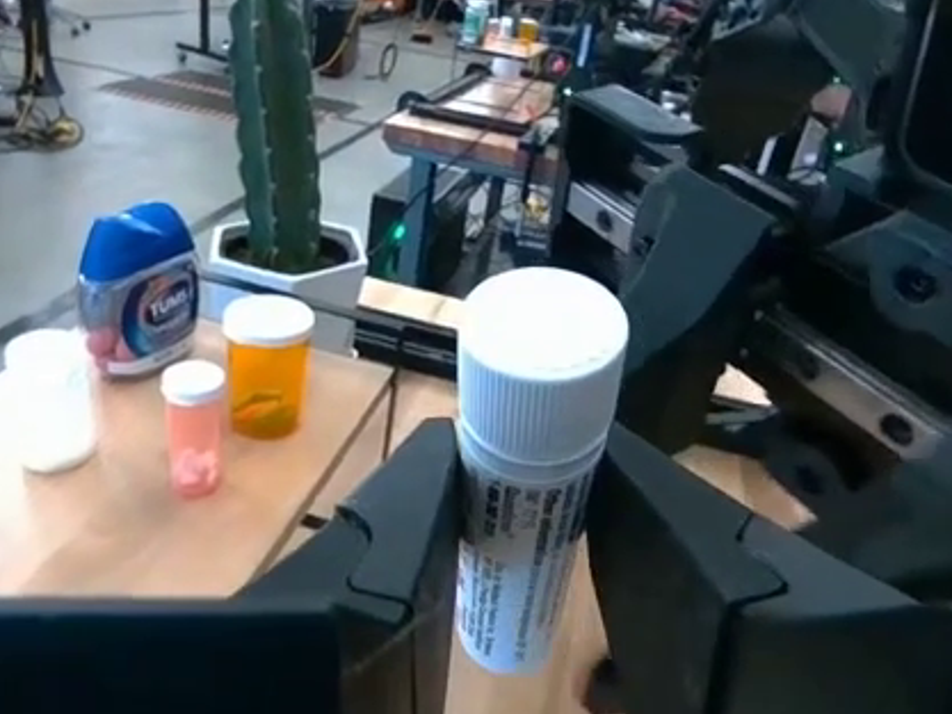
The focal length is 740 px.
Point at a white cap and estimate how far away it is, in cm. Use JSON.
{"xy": [542, 368], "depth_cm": 8.1}
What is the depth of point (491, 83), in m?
2.210
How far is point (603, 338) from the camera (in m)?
0.084
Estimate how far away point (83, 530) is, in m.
0.321
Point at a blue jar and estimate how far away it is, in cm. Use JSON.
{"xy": [140, 286], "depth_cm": 39.8}
